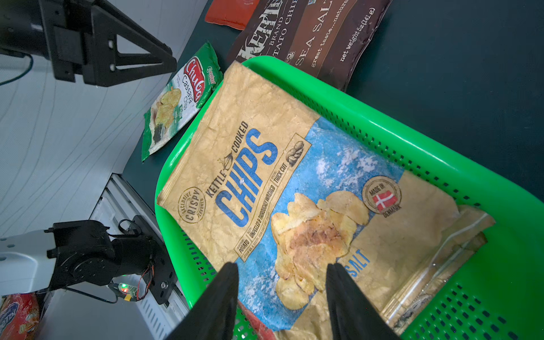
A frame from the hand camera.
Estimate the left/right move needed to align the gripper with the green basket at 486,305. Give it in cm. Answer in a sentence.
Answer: Measured sideways from the fingers, the position of the green basket at 486,305 is 16.0 cm right.
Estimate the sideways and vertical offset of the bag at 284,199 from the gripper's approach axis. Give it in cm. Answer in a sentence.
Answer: The alignment correction needed for the bag at 284,199 in the gripper's own frame is 0.5 cm right and 3.7 cm down.
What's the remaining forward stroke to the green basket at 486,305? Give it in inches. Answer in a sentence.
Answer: Only counting the approach direction, the green basket at 486,305 is forward of the fingertip plane by 1.0 in.
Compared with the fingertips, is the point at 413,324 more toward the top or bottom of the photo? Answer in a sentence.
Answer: The point at 413,324 is closer to the bottom edge than the fingertips.
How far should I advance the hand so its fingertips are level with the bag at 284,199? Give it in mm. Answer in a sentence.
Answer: The bag at 284,199 lies ahead of the gripper tips, along the gripper axis, by 110 mm.
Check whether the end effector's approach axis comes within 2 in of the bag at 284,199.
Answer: yes
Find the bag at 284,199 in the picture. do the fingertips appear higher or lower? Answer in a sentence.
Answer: In the picture, the fingertips appear lower than the bag at 284,199.
